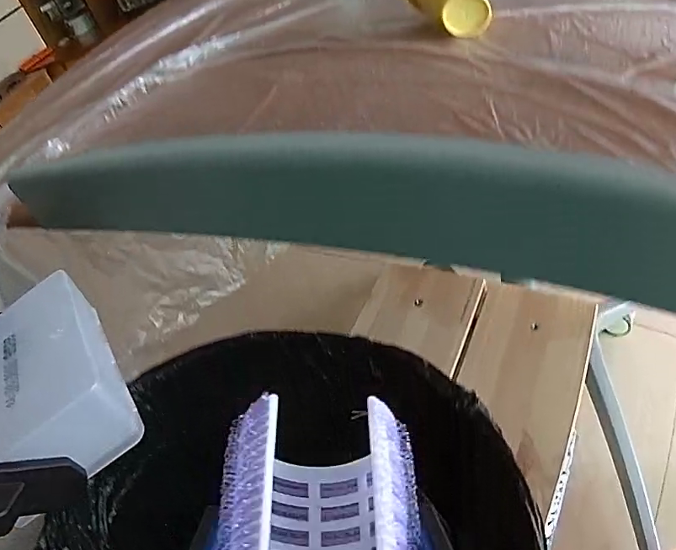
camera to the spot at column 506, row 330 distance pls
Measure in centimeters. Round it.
About 50 cm from the camera.
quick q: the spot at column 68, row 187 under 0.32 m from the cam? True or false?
True
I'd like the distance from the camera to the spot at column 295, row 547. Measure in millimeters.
Close to 88 mm.
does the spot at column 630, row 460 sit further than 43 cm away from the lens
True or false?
True
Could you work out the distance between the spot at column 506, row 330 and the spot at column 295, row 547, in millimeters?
Looks like 449 mm.
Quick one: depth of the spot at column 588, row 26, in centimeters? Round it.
Roughly 21 cm.
